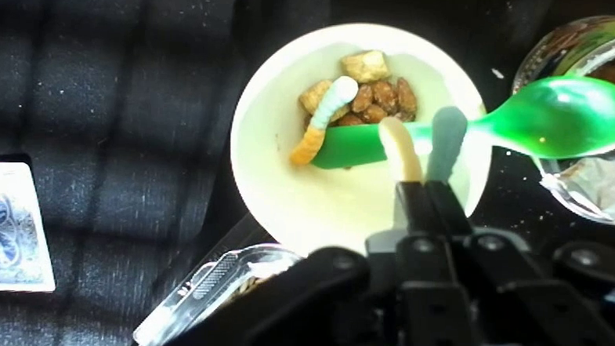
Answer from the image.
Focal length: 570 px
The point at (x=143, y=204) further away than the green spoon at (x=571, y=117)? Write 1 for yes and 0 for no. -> 1
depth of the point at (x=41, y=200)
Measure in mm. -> 358 mm
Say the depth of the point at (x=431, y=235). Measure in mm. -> 132 mm
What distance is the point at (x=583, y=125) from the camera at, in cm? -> 21.5 cm
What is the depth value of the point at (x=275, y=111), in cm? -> 28.2 cm
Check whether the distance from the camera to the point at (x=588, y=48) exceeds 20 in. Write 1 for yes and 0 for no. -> 0
